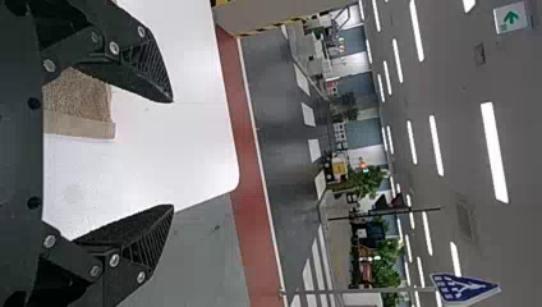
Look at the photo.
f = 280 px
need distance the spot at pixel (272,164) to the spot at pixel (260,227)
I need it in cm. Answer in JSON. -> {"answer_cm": 101.7}
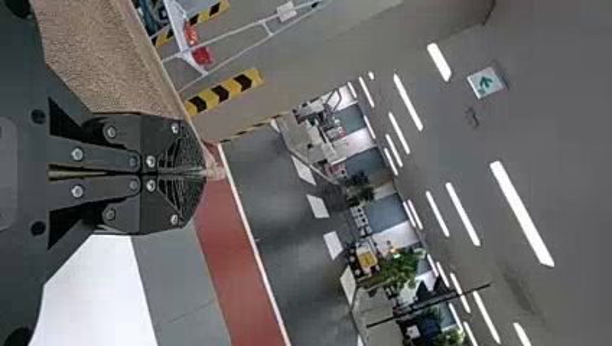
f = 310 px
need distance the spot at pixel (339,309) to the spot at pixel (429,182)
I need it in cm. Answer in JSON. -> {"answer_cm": 389.5}
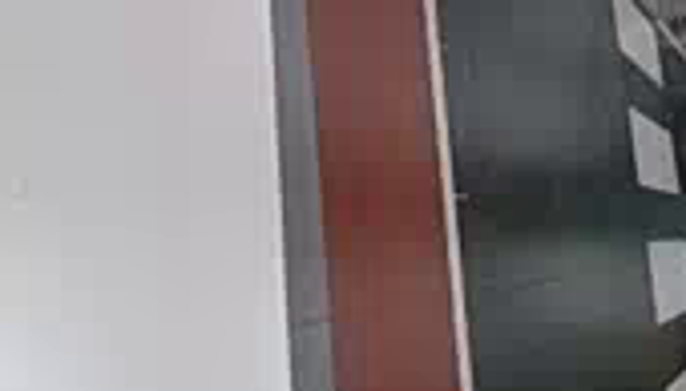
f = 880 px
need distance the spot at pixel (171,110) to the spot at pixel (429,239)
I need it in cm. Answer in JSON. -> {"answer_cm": 250.5}
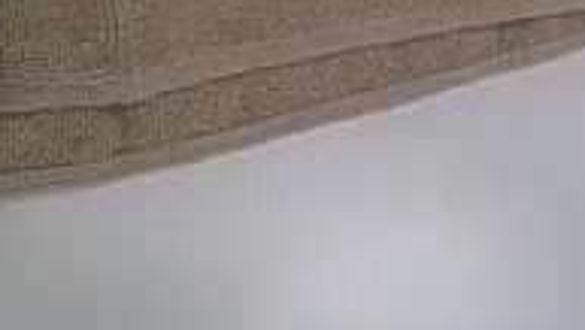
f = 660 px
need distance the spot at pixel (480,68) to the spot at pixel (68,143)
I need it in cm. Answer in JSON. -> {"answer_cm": 19.8}
